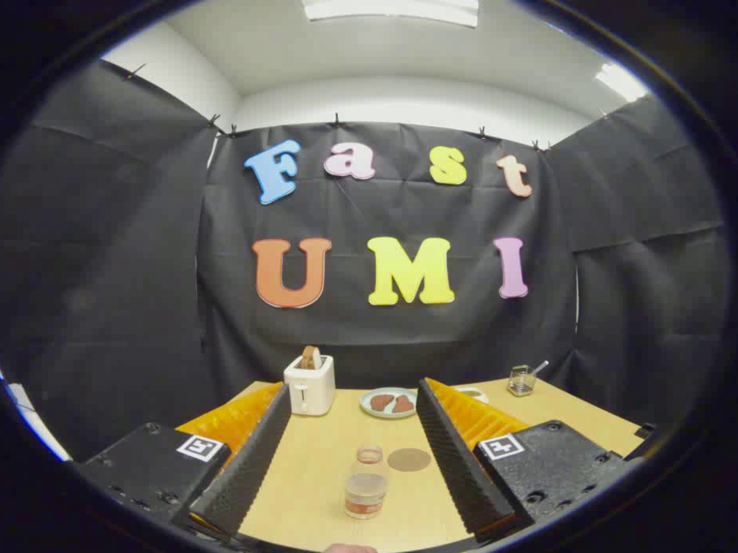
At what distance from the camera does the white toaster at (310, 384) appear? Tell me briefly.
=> From the lens, the white toaster at (310, 384) is about 63.2 cm away.
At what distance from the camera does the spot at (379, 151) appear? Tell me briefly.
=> From the lens, the spot at (379, 151) is about 104.4 cm away.
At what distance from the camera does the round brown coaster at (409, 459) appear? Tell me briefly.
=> From the lens, the round brown coaster at (409, 459) is about 42.8 cm away.
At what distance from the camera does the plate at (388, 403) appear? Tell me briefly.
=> From the lens, the plate at (388, 403) is about 73.1 cm away.
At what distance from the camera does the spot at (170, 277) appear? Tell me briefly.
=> From the lens, the spot at (170, 277) is about 73.0 cm away.
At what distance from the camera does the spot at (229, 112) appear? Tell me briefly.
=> From the lens, the spot at (229, 112) is about 109.8 cm away.
